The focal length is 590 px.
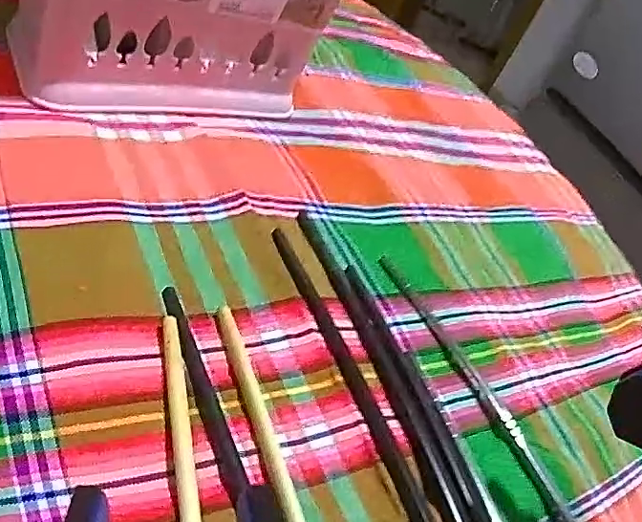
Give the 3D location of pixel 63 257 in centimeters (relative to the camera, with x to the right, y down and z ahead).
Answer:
(-8.5, -0.3, 18.3)

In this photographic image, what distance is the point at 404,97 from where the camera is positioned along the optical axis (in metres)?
0.411

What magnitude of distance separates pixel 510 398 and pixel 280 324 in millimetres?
107

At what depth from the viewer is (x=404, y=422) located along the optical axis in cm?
20.2

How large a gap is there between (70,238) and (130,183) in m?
0.043

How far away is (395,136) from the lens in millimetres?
359

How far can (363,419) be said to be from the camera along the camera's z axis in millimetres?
193

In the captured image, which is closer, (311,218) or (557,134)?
(311,218)

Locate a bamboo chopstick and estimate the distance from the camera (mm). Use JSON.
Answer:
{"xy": [190, 496], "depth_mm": 144}

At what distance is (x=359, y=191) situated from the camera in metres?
0.292

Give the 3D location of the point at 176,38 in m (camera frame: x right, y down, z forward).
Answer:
(-0.061, -0.105, 0.253)

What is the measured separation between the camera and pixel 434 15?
3520 mm

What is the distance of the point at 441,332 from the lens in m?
0.242

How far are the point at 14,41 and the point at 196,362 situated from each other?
19.9 cm

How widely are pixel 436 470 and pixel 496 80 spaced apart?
10.754 feet

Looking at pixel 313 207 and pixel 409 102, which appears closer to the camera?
pixel 313 207

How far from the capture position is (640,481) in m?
0.242

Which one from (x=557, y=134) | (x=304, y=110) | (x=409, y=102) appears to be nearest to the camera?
(x=304, y=110)
